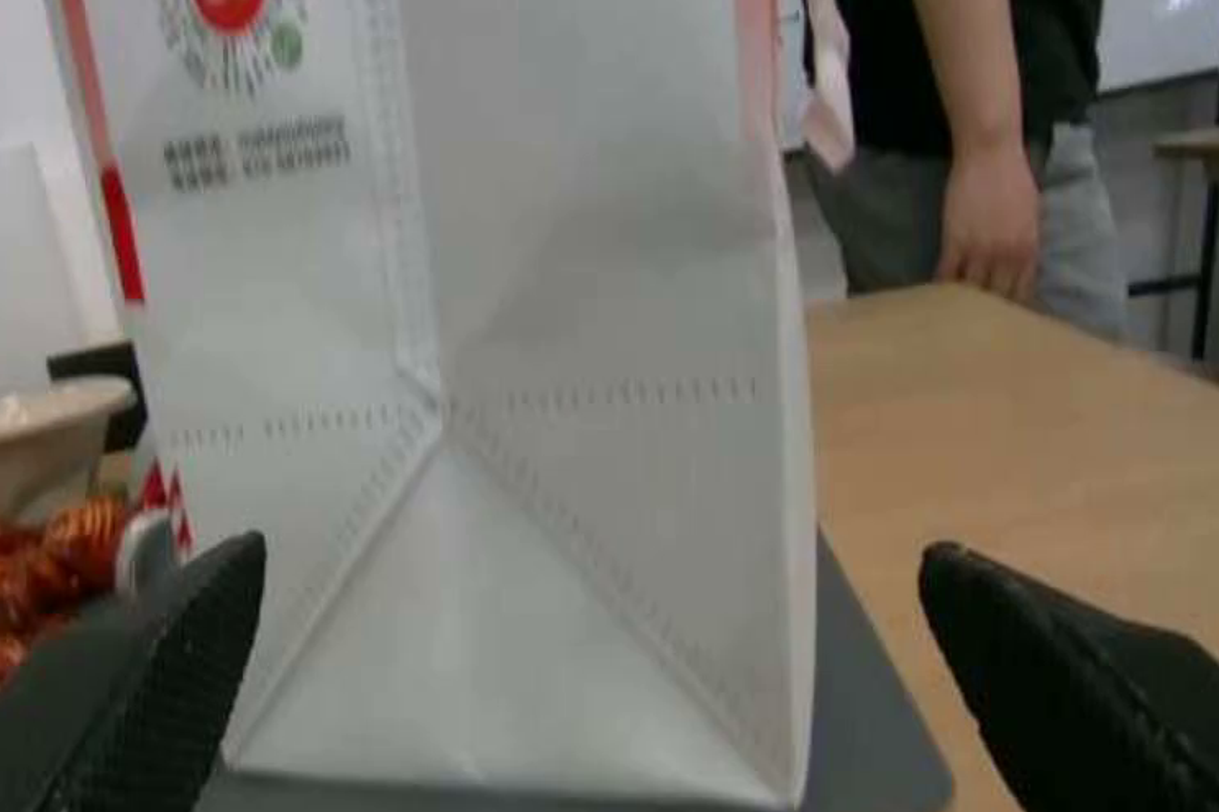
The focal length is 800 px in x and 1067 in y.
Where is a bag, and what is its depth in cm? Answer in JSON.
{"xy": [450, 196], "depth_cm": 21.0}
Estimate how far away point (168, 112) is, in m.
0.224
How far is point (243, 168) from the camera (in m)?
0.224
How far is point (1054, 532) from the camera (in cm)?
32.7
